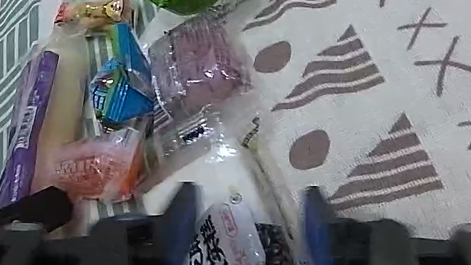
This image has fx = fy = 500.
Width of the purple glittery packet near (196, 68) please. Answer in a sentence.
Answer:
I'd put it at 3.6 centimeters.
